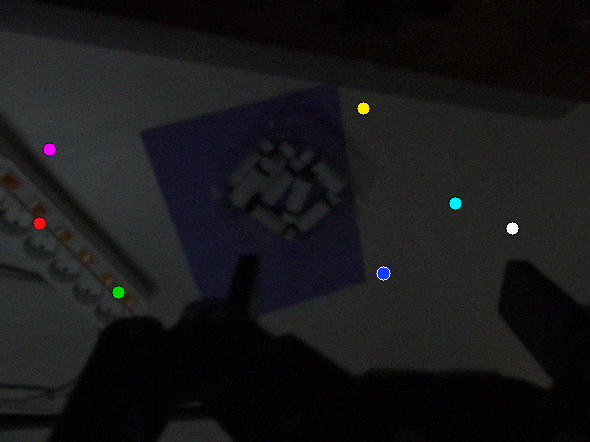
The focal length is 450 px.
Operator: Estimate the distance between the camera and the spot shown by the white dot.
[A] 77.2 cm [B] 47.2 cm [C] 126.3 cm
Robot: [A]
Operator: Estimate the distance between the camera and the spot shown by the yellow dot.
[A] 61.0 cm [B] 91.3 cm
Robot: [A]
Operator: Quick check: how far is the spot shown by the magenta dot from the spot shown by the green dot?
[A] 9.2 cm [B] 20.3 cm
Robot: [B]
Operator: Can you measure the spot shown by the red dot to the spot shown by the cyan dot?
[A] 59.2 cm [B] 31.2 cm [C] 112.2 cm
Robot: [A]
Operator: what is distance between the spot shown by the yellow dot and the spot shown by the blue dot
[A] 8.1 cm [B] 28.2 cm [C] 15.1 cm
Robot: [B]
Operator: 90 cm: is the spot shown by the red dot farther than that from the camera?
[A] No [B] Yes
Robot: [A]
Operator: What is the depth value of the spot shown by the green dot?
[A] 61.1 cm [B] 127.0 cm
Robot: [A]
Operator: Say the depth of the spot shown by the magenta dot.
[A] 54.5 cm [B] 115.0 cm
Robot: [A]
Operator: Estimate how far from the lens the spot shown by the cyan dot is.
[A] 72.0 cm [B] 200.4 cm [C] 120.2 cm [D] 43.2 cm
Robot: [A]
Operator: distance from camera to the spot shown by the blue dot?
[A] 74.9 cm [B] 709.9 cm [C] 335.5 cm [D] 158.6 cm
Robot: [A]
